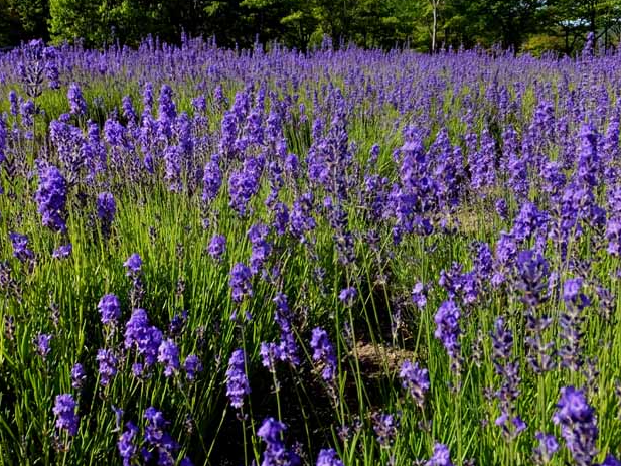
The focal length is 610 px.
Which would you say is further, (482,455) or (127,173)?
(127,173)

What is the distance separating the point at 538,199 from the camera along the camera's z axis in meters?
3.57

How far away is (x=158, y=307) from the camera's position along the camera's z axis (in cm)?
268

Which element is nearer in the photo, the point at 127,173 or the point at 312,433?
the point at 312,433

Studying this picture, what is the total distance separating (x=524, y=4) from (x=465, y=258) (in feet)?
115

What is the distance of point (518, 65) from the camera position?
33.0ft

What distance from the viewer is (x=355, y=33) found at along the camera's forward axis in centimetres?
3030

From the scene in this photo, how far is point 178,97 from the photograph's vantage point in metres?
6.96

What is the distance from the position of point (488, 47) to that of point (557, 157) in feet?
107

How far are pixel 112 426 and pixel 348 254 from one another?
3.27ft

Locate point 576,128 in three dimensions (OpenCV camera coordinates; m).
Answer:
(2.24, -0.88, 5.19)

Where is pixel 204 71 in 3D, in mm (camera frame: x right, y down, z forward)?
(-1412, -2146, 8048)

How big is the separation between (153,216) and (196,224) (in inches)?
9.4

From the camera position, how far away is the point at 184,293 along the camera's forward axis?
2.77 meters

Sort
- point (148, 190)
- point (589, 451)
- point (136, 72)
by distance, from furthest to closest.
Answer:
point (136, 72) > point (148, 190) > point (589, 451)

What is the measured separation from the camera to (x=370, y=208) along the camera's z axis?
296 centimetres

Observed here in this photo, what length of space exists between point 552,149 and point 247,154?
8.37 ft

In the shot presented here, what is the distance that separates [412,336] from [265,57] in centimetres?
698

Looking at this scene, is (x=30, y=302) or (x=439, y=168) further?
(x=439, y=168)

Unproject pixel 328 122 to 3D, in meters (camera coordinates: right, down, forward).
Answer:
(0.17, -1.06, 5.82)

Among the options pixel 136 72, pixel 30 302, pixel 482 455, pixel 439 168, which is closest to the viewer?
pixel 482 455

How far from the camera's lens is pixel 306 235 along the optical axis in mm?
3016

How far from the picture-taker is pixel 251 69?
8043 millimetres
